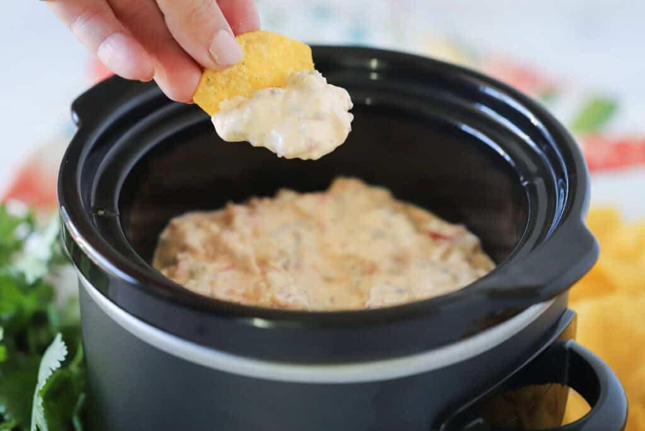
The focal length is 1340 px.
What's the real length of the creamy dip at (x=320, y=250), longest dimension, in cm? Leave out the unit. 14.6
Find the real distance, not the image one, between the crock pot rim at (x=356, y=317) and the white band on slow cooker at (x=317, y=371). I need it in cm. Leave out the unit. 2.4
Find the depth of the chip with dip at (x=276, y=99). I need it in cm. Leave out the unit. 49.6
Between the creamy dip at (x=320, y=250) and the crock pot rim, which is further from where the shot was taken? creamy dip
